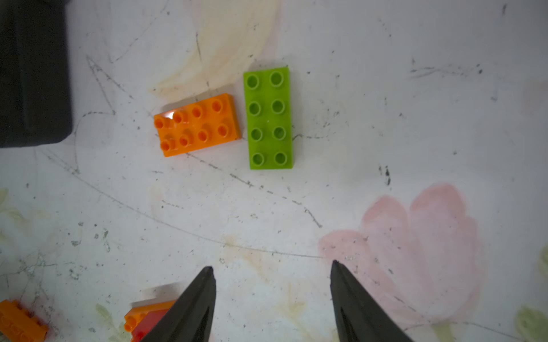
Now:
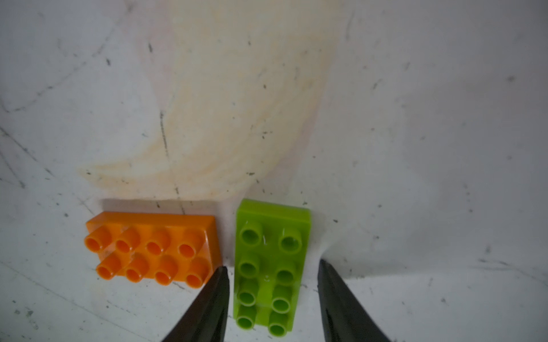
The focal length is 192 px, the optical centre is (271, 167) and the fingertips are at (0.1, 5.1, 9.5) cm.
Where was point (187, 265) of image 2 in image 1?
[218, 118]
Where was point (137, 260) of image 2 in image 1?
[185, 132]
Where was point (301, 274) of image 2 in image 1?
[290, 105]
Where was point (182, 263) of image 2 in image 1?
[214, 117]
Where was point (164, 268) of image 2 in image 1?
[203, 127]
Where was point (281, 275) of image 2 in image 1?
[275, 106]
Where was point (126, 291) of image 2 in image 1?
[176, 185]
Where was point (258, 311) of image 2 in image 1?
[265, 143]
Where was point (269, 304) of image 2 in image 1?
[271, 134]
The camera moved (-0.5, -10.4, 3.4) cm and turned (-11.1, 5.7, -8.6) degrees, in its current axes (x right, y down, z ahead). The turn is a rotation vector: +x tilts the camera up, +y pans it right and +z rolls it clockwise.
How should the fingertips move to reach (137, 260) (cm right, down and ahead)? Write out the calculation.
Same point in image 1: (185, 132)
Lens distortion: small
Corrected for the turn = (185, 132) rotated by (11.1, -5.7, 8.6) degrees = (164, 73)
Shift in y = 73 - 260 = -187 px
Pixels from centre = 73 - 167 = -94 px
Depth = (focal length * move down - pixels from centre * move ahead) / shift = (192 * (-10.4) - (-94) * 3.4) / (-187) = (-1996.8 - (-319.6)) / (-187) = -1677.2 / (-187) = 9.0 cm
Right of the camera ~ -6.3 cm
Down from the camera ~ 4.1 cm
From the fingertips = (right, down, depth) - fingertips = (-6.3, 4.1, 9.0) - (0.1, 5.1, 9.5) = (-6.4, -1.0, -0.5) cm
Between the fingers? no
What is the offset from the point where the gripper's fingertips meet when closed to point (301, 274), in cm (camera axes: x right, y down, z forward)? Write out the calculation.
Same point in image 1: (290, 105)
Lens distortion: small
Corrected for the turn = (290, 105) rotated by (11.1, -5.7, 8.6) degrees = (284, 64)
Shift in y = 64 - 274 = -210 px
Pixels from centre = 64 - 167 = -103 px
Depth = (focal length * move down - pixels from centre * move ahead) / shift = (192 * (-10.4) - (-103) * 3.4) / (-210) = (-1996.8 - (-350.2)) / (-210) = -1646.6 / (-210) = 7.8 cm
Right of the camera ~ 1.2 cm
Down from the camera ~ 4.1 cm
From the fingertips = (right, down, depth) - fingertips = (1.2, 4.1, 7.8) - (0.1, 5.1, 9.5) = (1.1, -1.0, -1.7) cm
Between the fingers? maybe
